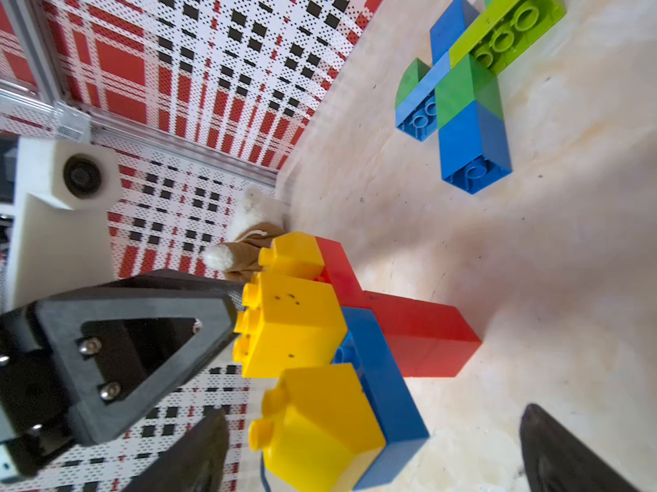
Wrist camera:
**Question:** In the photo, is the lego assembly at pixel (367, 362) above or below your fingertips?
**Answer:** above

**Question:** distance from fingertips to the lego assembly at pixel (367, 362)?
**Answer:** 0.030 metres

